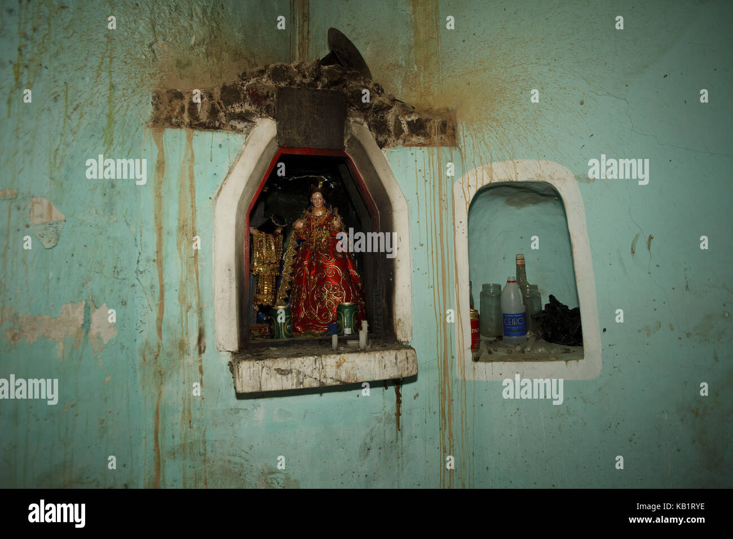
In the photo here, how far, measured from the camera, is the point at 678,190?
2.37 metres

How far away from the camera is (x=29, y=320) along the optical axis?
6.28 ft

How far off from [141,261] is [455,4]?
7.55 ft

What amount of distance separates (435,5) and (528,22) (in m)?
0.56

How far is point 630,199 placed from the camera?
93.6 inches

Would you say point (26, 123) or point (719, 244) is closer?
point (26, 123)

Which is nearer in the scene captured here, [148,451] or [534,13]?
[148,451]

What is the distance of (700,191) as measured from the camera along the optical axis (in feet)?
7.79

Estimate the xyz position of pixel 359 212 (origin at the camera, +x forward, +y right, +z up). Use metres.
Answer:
(2.78, -0.05, 0.38)

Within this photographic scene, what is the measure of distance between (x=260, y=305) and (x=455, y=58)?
191 centimetres

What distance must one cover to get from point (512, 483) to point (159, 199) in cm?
238

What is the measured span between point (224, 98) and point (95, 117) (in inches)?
23.9

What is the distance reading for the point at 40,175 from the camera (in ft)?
6.40

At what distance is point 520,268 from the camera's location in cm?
288

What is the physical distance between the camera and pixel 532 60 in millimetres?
2449

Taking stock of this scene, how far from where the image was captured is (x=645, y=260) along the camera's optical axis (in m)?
2.36

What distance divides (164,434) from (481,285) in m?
2.16

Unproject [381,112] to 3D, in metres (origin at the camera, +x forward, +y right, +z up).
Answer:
(2.39, 0.08, 0.89)

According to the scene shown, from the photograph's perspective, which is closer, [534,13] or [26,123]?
[26,123]

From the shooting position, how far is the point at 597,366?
7.64 ft

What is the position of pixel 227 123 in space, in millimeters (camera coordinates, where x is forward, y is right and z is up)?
(2174, -715, 750)
